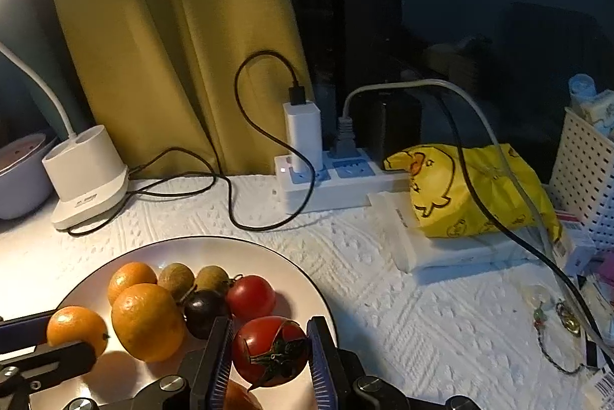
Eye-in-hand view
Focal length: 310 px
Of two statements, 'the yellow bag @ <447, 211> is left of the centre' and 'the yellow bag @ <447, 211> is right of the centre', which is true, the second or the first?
the second
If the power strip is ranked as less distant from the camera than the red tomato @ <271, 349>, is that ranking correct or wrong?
wrong
